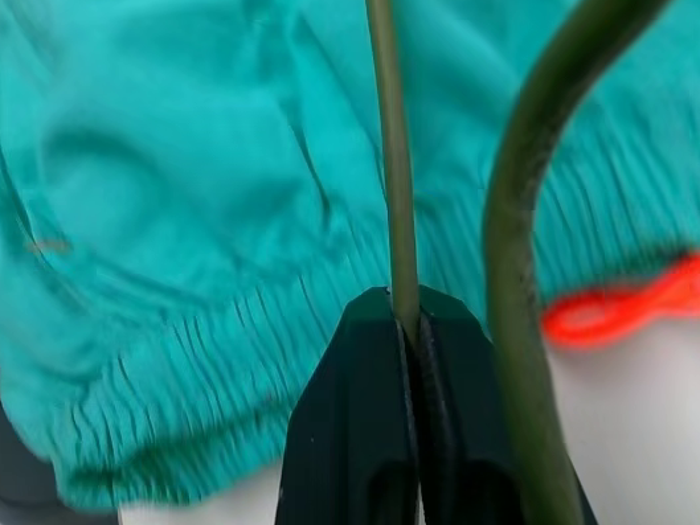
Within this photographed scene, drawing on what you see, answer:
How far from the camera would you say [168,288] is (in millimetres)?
109

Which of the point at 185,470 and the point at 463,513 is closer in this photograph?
the point at 463,513

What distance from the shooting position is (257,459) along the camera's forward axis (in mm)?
108

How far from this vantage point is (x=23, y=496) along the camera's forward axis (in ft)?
0.801

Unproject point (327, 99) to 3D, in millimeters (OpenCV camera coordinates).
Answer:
(-5, -34, 109)

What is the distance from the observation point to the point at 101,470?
102mm

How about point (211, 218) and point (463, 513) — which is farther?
point (211, 218)

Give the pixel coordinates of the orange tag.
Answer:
(650,298)

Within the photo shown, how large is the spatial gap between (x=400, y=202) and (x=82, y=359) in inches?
2.84

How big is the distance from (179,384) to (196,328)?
11mm

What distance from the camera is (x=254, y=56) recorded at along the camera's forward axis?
109mm

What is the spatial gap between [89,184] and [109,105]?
0.018m

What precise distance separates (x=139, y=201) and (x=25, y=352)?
40 mm

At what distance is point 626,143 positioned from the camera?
3.73 inches

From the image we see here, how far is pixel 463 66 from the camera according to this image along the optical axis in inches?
3.88

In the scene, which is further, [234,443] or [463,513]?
[234,443]

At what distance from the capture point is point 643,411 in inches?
5.17

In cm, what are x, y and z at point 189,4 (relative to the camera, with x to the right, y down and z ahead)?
(-3.4, -5.4, 10.8)
